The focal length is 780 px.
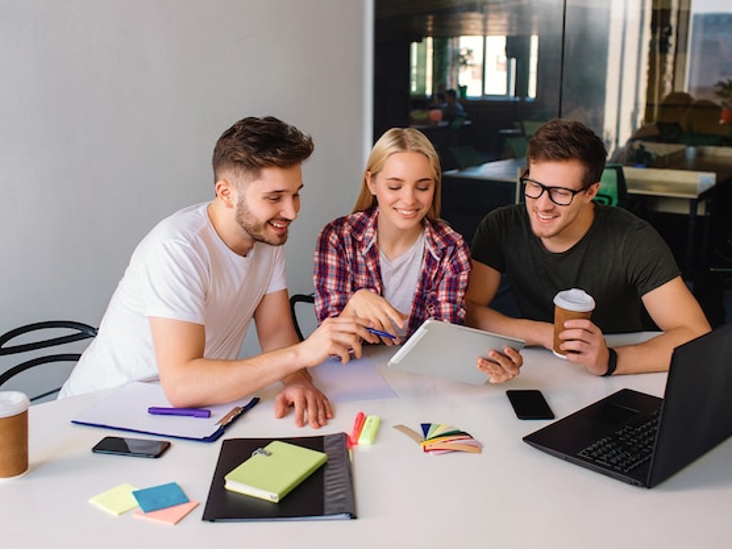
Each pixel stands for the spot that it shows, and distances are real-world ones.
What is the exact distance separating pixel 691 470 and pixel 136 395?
3.97 ft

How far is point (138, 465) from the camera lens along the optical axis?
150 centimetres

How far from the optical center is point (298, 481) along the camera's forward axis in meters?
1.42

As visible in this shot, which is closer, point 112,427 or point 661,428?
point 661,428

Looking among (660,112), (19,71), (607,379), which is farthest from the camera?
(660,112)

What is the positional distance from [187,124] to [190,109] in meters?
0.06

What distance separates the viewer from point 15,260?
2824 mm

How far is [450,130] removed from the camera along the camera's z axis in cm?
420

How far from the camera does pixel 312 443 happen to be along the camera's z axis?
159 centimetres

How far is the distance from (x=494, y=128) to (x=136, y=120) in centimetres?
185

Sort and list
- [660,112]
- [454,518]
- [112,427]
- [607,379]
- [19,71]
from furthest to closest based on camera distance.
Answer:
[660,112], [19,71], [607,379], [112,427], [454,518]

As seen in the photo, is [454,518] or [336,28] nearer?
[454,518]

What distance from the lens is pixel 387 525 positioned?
1.31 metres

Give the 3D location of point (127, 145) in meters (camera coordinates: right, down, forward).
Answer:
(-0.97, -0.52, 3.15)

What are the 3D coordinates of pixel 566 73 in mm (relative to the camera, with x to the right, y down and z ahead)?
(979, -983, 3796)

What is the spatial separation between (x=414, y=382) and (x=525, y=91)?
2389mm

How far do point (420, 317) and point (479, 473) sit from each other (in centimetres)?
83

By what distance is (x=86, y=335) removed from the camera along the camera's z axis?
2.52 meters

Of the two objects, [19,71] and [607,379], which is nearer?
[607,379]

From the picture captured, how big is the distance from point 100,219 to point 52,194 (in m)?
0.24

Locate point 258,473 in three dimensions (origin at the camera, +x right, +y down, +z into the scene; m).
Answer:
(-0.20, 0.37, 1.43)

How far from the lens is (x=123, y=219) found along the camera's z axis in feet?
10.5

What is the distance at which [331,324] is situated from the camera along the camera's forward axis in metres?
1.74
